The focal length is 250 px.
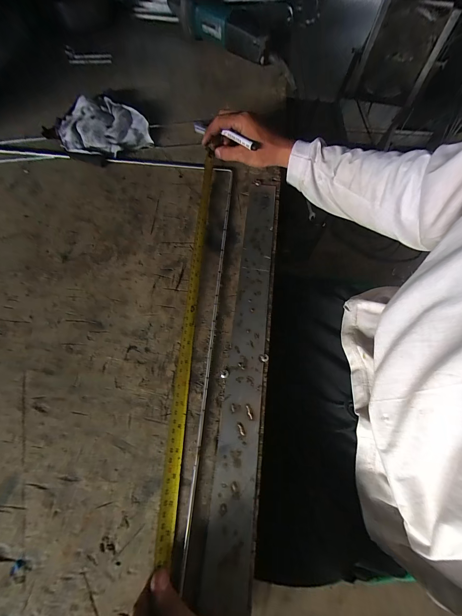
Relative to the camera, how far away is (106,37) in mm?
604

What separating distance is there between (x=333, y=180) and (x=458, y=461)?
38.1 centimetres

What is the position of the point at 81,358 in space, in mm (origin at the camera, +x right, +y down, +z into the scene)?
(-196, 67, 324)

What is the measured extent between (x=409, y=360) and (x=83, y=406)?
37.7 centimetres

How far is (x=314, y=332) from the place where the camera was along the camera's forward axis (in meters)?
0.402

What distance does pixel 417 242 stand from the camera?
36.5cm

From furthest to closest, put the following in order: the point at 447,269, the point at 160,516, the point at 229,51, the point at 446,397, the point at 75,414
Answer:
the point at 229,51 → the point at 75,414 → the point at 160,516 → the point at 447,269 → the point at 446,397

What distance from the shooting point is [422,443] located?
0.235 metres

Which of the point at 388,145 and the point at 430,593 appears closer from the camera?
the point at 430,593

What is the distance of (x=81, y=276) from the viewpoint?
0.367 metres

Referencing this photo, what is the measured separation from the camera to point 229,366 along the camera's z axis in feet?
1.062

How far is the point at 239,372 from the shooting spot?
32.1 cm

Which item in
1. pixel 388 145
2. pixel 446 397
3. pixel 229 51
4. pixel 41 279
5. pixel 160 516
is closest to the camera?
pixel 446 397

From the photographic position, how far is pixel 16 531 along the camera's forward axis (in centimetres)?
26.1

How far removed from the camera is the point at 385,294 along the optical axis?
0.373m

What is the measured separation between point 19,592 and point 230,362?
1.007ft

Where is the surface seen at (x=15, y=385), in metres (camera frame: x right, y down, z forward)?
(-0.272, 0.098, 0.310)

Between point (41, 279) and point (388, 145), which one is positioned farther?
point (388, 145)

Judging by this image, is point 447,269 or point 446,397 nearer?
point 446,397

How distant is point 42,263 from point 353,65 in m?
1.591

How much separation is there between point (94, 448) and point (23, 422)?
9.5cm

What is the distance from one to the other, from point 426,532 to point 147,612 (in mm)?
269

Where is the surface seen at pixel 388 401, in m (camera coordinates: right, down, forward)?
(0.171, 0.101, 0.267)
